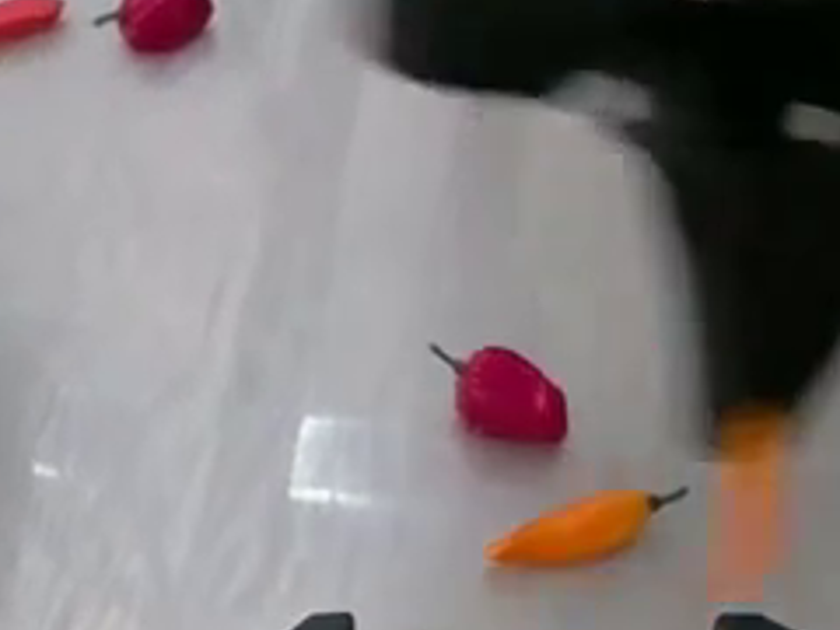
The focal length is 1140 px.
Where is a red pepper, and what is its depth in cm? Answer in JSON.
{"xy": [509, 393], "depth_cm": 36.5}
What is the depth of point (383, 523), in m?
0.363
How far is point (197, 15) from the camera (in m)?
0.472
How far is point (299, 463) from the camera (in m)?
0.373
